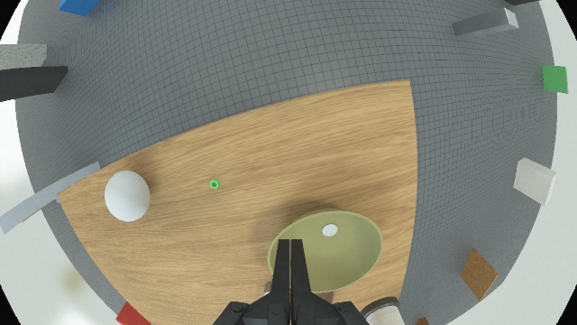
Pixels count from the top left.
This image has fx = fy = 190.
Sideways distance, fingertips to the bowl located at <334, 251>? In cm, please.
Just about 6.3 cm right.
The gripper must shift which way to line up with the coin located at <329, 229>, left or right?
I'd say right.
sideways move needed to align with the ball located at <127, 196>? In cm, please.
Something like 18.6 cm left.
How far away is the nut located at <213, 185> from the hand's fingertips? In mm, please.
Looks like 144 mm.
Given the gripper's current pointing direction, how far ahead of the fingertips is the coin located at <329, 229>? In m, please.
I'd say 0.109 m.
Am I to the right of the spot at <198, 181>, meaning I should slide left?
yes
